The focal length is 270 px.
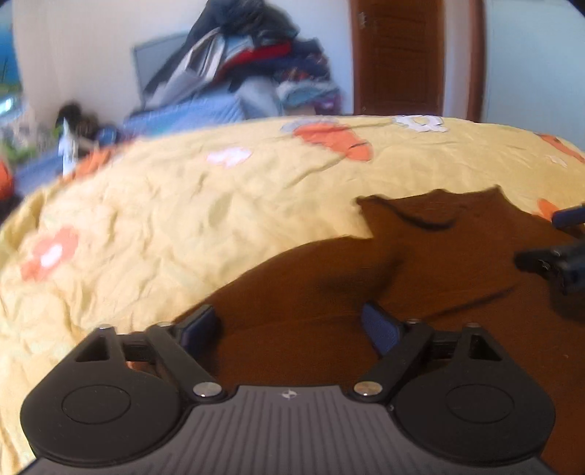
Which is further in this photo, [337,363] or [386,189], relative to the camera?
[386,189]

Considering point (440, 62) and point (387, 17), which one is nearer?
point (387, 17)

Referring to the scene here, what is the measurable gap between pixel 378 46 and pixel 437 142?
204.9 centimetres

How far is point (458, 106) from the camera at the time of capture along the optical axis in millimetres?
1801

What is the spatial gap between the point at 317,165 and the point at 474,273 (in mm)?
197

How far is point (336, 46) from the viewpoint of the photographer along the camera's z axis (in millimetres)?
1713

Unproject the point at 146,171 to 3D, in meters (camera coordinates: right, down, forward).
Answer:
(-0.196, -0.100, 0.335)

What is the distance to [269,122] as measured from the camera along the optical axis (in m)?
0.445

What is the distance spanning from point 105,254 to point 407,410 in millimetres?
251

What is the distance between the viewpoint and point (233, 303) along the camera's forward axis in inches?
6.06

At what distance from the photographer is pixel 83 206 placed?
0.286 metres

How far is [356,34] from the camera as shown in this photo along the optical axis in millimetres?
1639

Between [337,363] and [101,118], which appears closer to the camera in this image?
[337,363]

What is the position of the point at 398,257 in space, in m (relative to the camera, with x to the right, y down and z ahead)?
(0.072, 0.009, 0.169)

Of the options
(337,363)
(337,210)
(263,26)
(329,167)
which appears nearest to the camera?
(337,363)

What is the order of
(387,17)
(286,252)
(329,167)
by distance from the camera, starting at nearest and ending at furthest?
(286,252) < (329,167) < (387,17)

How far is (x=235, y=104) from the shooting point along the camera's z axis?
652 mm

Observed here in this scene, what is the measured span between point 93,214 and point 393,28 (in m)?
2.425

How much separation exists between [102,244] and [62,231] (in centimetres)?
10.3

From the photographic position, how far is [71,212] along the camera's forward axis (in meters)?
0.279

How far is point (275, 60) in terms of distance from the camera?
1435mm

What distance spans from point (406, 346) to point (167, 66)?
2.057m

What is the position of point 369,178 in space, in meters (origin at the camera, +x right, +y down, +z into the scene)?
(0.082, -0.066, 0.264)
